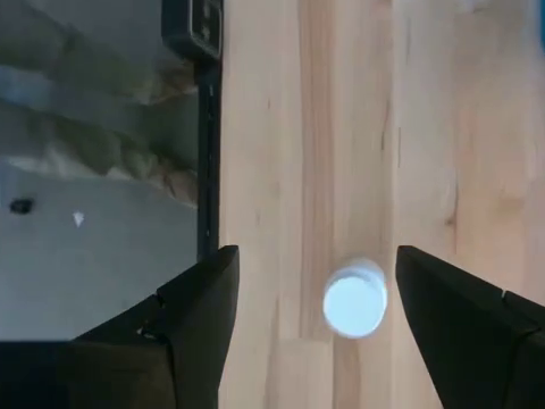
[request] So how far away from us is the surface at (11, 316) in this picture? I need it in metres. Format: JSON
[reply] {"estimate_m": 1.459}
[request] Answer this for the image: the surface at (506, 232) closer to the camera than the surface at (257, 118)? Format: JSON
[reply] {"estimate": true}
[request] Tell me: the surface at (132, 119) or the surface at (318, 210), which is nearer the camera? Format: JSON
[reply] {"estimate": "surface at (318, 210)"}
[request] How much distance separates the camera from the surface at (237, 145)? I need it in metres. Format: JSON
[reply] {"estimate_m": 0.312}
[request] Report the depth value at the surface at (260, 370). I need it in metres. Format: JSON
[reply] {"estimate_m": 0.304}
